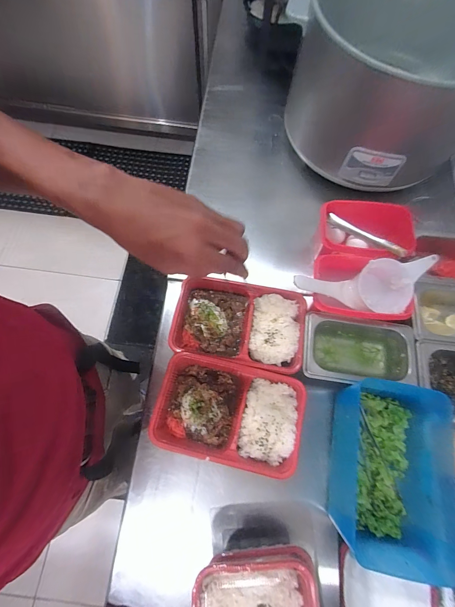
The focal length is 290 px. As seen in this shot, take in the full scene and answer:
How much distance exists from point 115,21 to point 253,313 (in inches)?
53.22

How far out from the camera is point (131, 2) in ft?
3.38

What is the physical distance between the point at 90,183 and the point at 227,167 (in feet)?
1.58

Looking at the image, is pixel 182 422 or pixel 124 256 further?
pixel 124 256

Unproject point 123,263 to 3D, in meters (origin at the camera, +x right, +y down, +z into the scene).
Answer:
(-0.504, -0.194, 1.393)

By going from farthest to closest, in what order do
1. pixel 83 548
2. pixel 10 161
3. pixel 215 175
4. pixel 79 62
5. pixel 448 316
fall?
pixel 79 62, pixel 83 548, pixel 215 175, pixel 448 316, pixel 10 161

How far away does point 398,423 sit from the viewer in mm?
443

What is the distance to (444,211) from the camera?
2.050 ft

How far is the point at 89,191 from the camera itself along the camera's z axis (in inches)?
9.44

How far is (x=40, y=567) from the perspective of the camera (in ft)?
3.29

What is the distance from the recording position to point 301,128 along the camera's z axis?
2.102 ft

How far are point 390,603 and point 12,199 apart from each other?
192.1 centimetres

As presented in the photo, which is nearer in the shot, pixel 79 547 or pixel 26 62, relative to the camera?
pixel 79 547

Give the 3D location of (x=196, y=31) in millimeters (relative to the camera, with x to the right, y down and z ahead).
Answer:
(-117, -1030, 1091)

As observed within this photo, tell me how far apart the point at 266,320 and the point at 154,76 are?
1402 mm

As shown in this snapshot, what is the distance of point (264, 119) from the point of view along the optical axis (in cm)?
68.6

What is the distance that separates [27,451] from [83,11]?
1533mm

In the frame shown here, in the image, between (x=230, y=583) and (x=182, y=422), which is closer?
(x=230, y=583)

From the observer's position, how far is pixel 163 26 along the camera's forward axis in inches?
43.26

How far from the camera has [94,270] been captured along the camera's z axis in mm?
1392

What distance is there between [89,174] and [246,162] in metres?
0.50

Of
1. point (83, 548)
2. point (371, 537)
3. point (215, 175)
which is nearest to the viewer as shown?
point (371, 537)

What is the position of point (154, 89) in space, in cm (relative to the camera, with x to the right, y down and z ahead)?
(-34.4, -101.6, 136.7)
